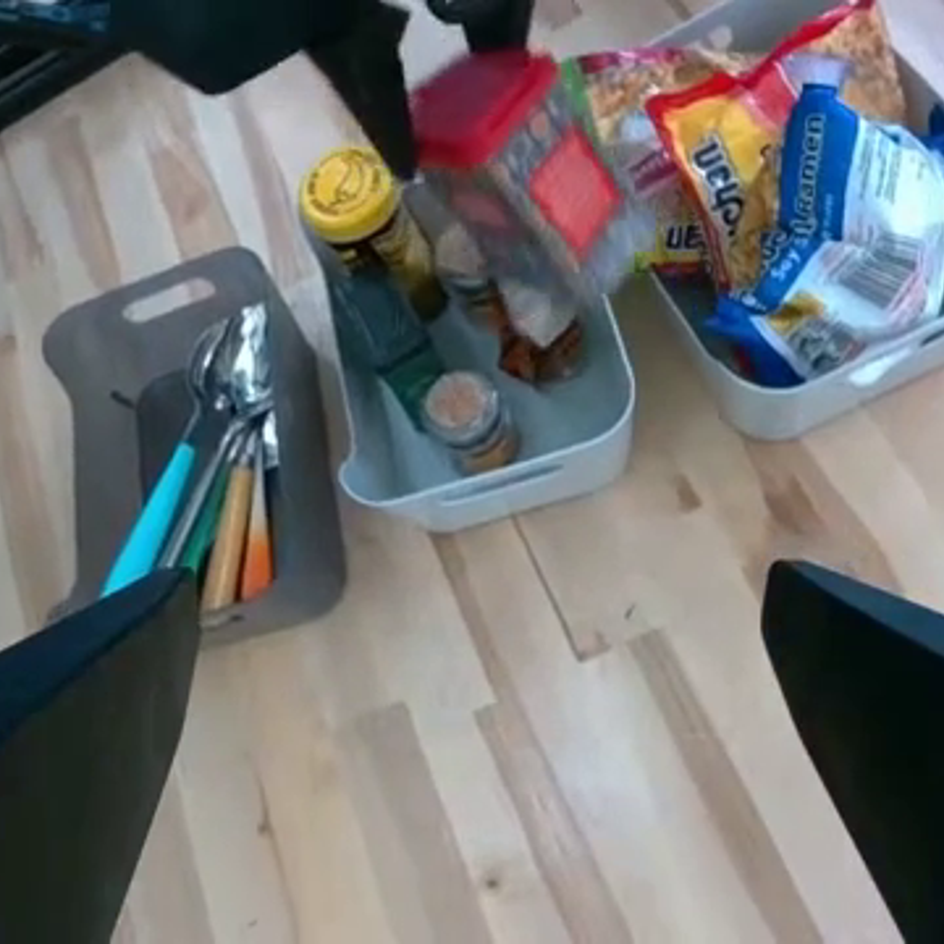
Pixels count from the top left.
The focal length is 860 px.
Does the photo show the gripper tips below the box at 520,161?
Yes
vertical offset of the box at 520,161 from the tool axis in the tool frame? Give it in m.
Up by 0.051 m
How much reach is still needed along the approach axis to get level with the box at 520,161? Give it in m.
About 0.209 m
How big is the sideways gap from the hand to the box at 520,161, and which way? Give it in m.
Right by 0.023 m
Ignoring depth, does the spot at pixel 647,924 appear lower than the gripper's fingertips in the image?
Yes
